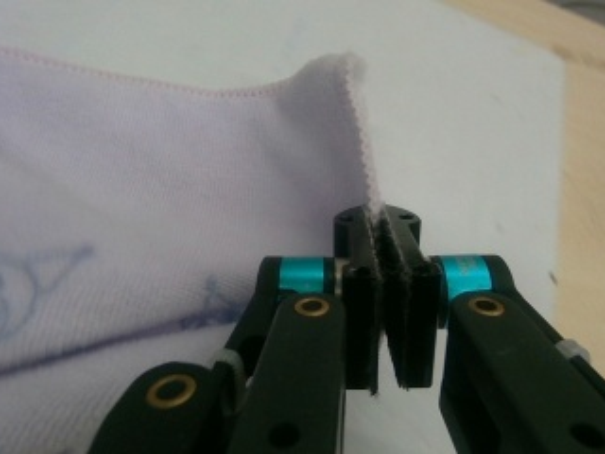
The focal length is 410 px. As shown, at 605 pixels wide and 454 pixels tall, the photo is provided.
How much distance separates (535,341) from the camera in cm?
6.0

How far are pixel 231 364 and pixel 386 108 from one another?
0.13 m

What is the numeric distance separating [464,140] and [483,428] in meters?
0.13

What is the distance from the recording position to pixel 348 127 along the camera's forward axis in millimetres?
136

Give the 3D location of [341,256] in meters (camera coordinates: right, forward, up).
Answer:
(0.009, 0.097, -0.007)

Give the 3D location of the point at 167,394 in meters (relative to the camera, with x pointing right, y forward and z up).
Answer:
(-0.018, 0.057, -0.023)

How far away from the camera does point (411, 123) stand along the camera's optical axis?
16.4 cm

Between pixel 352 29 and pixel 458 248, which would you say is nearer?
pixel 458 248

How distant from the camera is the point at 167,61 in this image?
0.514 ft

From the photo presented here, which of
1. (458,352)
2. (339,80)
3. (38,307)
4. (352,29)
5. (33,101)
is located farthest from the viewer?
(352,29)

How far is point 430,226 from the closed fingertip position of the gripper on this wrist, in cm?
4.5

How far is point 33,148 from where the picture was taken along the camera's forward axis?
110mm

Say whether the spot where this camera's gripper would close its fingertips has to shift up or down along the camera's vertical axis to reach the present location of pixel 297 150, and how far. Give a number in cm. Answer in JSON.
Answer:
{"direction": "up", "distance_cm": 3.2}

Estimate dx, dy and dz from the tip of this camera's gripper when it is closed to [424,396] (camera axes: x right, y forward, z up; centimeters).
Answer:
(1.7, 0.1, -4.1)

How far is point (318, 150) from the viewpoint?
0.445ft

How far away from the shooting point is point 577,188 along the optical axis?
0.622 ft

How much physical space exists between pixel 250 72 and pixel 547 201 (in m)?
0.13

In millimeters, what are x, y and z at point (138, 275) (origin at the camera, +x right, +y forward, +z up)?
(-38, 98, -11)

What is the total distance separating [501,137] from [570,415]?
146 mm

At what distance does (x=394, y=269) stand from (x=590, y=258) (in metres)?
0.14

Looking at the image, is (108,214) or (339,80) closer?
(108,214)

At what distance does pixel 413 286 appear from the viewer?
0.08m

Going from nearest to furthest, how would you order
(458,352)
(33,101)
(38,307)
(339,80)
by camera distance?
(458,352) → (38,307) → (33,101) → (339,80)

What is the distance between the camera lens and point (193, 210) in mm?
115

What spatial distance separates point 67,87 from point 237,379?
10.7cm

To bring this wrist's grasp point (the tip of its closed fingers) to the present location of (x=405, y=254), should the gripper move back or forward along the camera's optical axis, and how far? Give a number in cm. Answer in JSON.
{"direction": "back", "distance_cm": 2.9}

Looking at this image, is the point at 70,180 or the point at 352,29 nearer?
the point at 70,180
